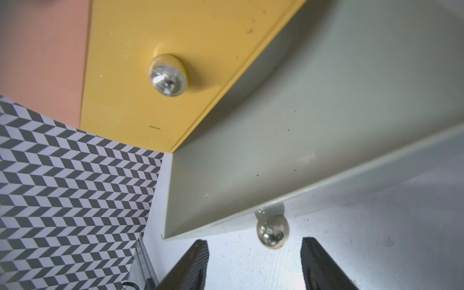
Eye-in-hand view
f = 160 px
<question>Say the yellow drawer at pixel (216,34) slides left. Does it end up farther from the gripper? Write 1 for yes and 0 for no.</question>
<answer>1</answer>
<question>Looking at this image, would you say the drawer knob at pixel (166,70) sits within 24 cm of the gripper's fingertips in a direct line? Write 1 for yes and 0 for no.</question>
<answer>1</answer>
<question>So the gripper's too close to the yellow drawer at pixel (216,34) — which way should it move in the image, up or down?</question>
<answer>down</answer>
